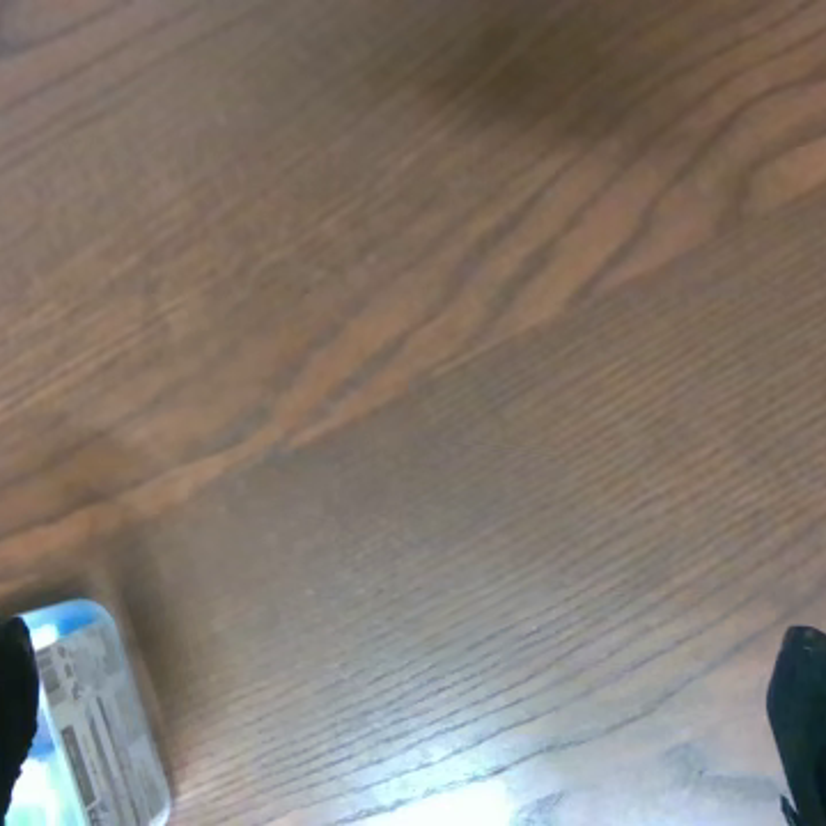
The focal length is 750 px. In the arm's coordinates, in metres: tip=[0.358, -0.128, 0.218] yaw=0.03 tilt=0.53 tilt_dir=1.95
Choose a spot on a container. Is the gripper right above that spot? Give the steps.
Container: pixel (99, 700)
Going straight down, the gripper lands at: (507, 526)
Error right in the image ≈ -0.175 m
Error up in the image ≈ -0.078 m
Image right, in the arm's axes = (cos(yaw), sin(yaw)) = (cos(0.03), sin(0.03)) = (1.000, 0.030)
Image up, in the arm's axes = (-sin(yaw), cos(yaw)) = (-0.030, 1.000)
Move = error right · image right + error up · image up = -0.175 · (1.000, 0.030) + (-0.078) · (-0.030, 1.000) = (-0.173, -0.083) m
Goal = tip + move = (0.358, -0.128) + (-0.173, -0.083) = (0.185, -0.211) m
Length of the move = √((-0.173)² + (-0.083)²) = 0.192 m
Lined up (within 0.02 m)? 0.192 ≥ 0.02, so no
